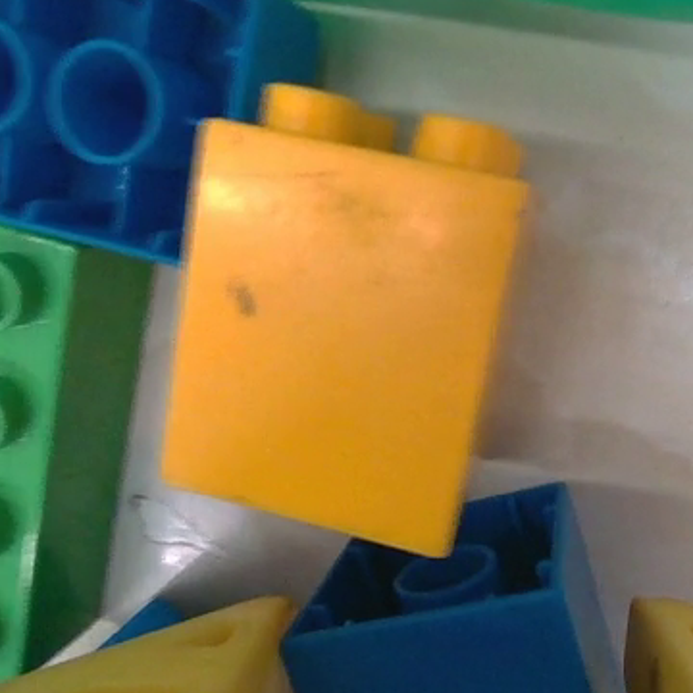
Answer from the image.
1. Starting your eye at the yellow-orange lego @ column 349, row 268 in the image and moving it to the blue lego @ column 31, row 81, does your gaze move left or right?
left
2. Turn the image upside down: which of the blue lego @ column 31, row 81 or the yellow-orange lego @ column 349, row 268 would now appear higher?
the yellow-orange lego
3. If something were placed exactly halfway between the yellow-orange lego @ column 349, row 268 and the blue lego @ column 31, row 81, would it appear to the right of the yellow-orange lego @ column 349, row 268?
no
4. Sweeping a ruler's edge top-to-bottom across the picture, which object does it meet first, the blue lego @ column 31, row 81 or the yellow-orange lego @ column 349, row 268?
the blue lego
